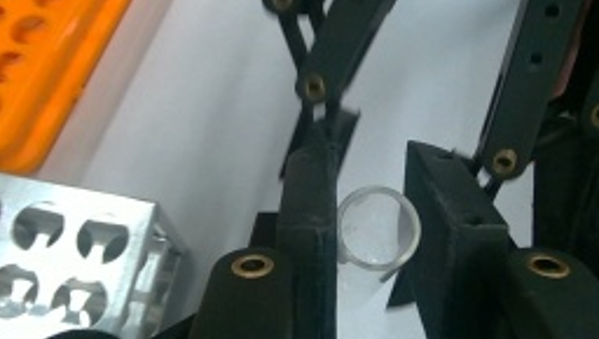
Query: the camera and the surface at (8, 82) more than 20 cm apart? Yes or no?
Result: Yes
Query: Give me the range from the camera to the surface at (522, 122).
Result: 11.2 cm
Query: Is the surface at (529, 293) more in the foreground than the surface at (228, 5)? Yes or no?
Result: Yes
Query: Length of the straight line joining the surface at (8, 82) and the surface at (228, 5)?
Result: 13.6 cm
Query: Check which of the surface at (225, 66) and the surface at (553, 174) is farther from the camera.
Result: The surface at (553, 174)
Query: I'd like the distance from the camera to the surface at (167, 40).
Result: 30.6 cm
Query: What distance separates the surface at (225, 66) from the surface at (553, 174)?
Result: 28.7 cm
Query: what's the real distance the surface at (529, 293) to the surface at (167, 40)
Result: 28.1 cm
